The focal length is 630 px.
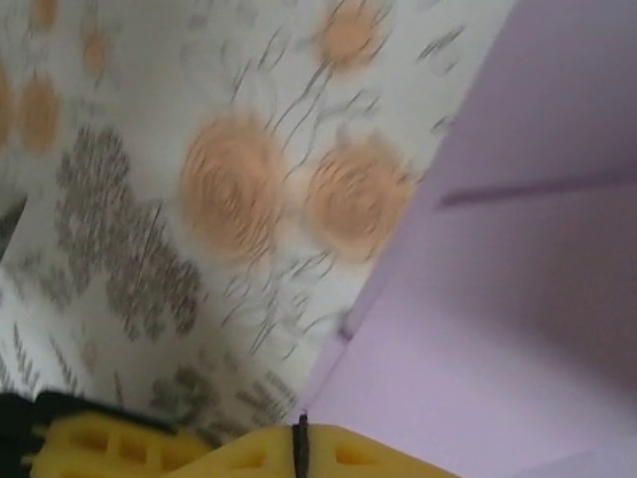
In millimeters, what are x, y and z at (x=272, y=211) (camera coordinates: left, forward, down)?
(12, 161, -7)

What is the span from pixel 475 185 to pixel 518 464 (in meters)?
0.05

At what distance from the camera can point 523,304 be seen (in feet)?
0.40

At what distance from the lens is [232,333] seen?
174mm

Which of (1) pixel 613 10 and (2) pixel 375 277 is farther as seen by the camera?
(2) pixel 375 277

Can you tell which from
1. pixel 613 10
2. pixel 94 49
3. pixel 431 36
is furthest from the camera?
pixel 94 49

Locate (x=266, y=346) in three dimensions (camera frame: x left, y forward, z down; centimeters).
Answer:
(1.4, 16.6, 2.8)

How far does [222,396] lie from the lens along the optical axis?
0.18 m

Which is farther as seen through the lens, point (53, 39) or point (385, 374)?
point (53, 39)

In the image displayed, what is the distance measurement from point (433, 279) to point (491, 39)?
0.163ft

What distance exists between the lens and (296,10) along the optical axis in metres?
0.15

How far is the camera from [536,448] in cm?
12.0

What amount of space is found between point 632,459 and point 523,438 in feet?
0.06

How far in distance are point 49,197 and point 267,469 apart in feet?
0.61

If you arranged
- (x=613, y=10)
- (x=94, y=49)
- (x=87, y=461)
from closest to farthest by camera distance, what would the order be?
1. (x=613, y=10)
2. (x=87, y=461)
3. (x=94, y=49)

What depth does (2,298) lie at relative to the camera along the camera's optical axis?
0.26 metres

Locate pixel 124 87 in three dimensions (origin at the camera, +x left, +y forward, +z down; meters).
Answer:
(0.062, 0.195, -0.048)

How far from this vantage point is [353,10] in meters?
0.14

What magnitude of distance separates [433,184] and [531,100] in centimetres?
2.6

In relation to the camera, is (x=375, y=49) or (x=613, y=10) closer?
(x=613, y=10)

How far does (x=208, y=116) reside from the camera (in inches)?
6.79

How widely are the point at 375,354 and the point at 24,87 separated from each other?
0.18m

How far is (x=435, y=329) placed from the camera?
0.14 meters
